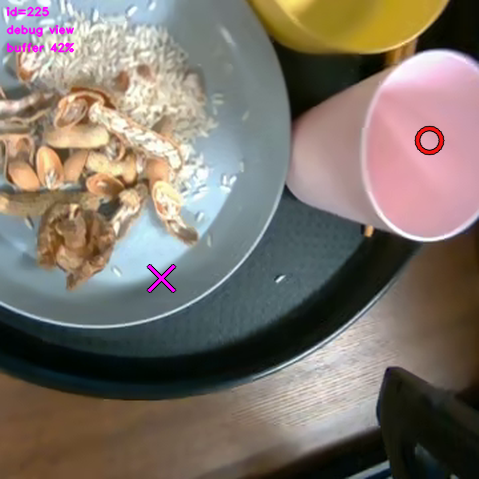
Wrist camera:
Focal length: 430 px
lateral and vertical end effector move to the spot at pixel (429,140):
Right by 12 cm, up by 2 cm
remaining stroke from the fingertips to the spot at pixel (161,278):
13 cm
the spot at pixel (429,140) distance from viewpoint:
22 cm
